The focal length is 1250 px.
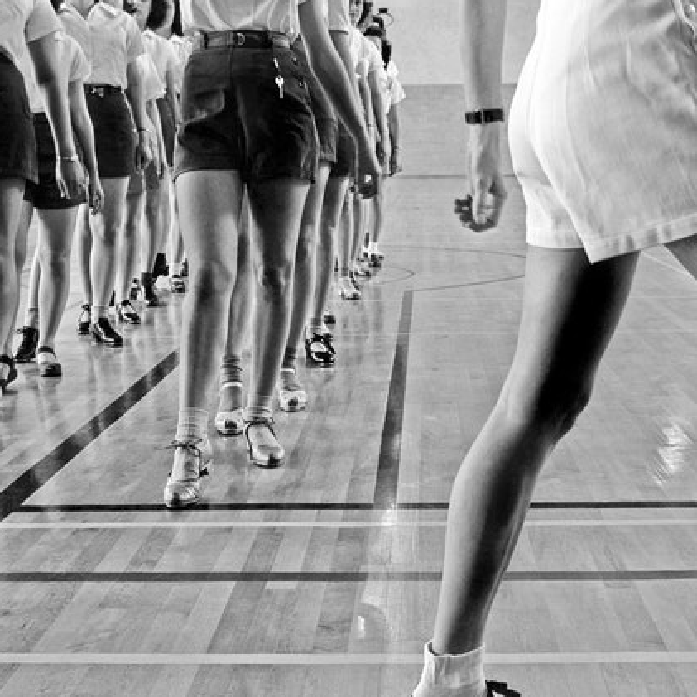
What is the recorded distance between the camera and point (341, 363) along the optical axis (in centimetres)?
494

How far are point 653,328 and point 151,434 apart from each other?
8.75ft

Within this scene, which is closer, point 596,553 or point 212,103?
point 596,553

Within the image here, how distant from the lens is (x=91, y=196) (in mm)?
4658

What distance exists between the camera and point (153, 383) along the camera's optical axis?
459 centimetres

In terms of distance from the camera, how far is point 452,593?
1634 mm

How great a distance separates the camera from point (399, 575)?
247 centimetres

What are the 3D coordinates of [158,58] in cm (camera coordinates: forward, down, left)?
(728, -169, 111)

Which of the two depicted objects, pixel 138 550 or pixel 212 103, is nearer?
pixel 138 550

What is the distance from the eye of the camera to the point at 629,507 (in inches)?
114

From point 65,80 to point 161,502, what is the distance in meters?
2.05

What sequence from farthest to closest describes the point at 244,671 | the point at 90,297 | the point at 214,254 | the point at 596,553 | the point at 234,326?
the point at 90,297 > the point at 234,326 > the point at 214,254 > the point at 596,553 > the point at 244,671

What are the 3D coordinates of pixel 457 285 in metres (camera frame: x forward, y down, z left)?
(7.44, -0.37, -0.65)

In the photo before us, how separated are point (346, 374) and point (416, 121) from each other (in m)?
19.6

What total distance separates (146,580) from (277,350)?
1.16m

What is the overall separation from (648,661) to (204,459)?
1.42 meters

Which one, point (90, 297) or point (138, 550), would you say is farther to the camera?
point (90, 297)

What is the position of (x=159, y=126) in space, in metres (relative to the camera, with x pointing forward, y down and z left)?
(7.41, -1.32, 1.12)

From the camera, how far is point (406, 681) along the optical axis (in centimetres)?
198

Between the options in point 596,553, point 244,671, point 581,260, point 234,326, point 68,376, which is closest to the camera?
point 581,260

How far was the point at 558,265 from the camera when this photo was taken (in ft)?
4.98

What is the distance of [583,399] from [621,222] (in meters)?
0.27

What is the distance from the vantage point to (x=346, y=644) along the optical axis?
2122 mm
